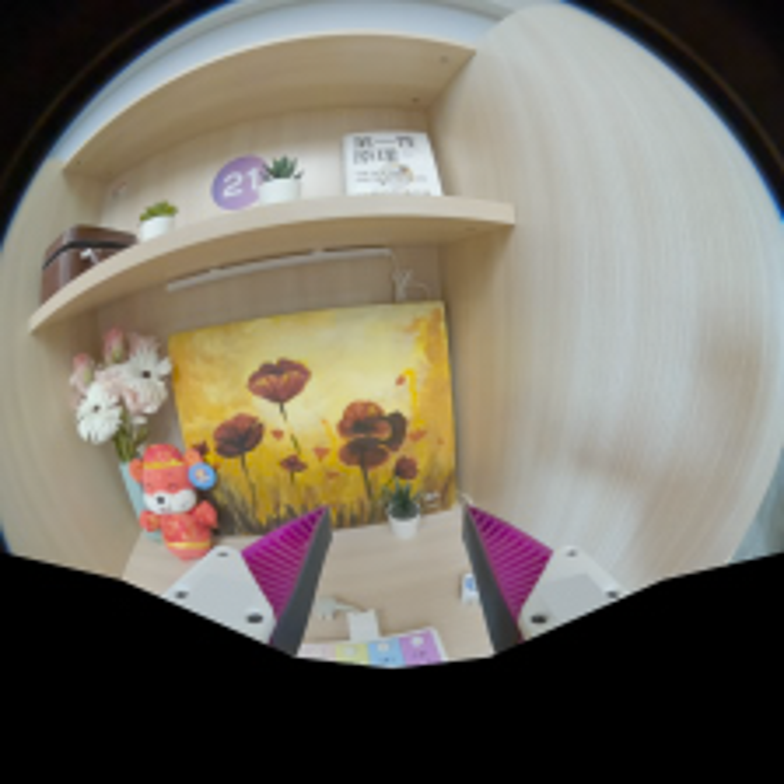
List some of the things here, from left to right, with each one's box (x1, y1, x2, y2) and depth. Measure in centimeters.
1. red plush toy: [130, 444, 217, 560], 40.1 cm
2. white plastic adapter: [161, 546, 276, 644], 7.1 cm
3. yellow poppy painting: [168, 301, 455, 536], 49.9 cm
4. purple round sign: [214, 154, 262, 210], 40.1 cm
5. small potted succulent: [259, 158, 304, 203], 28.1 cm
6. white book: [343, 130, 441, 196], 39.8 cm
7. white plastic adapter: [346, 609, 382, 644], 31.3 cm
8. small potted succulent: [382, 480, 420, 539], 50.5 cm
9. white plastic adapter: [518, 546, 626, 640], 6.9 cm

